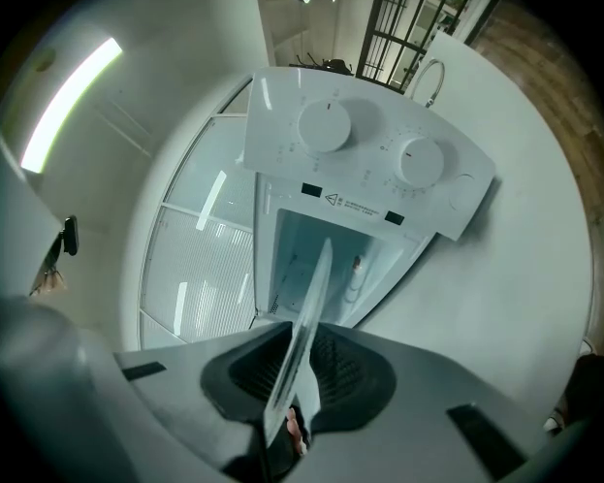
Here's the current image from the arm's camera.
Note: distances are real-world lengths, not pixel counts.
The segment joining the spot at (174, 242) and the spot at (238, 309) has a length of 0.836 metres.
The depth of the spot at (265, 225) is 0.194 metres.
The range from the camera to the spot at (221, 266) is 1.012 metres.
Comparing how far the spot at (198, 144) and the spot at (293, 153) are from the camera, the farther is the spot at (198, 144).
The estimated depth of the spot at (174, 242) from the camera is 1.075 metres.
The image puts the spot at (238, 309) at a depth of 0.961 metres.
